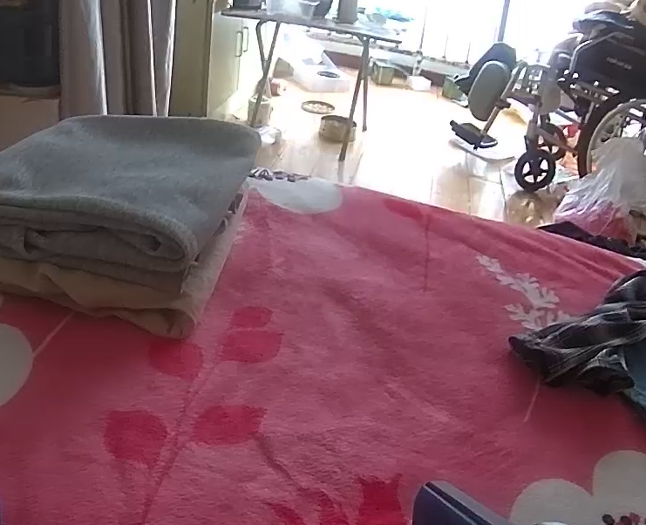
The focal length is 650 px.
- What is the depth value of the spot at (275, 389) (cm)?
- approximately 50 centimeters
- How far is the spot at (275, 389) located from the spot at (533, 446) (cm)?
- approximately 22 centimeters
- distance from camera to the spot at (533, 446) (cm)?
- approximately 49 centimeters
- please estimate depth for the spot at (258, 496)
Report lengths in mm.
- approximately 408 millimeters
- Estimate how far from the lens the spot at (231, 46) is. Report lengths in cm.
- approximately 207 centimeters
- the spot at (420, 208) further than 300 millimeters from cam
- yes
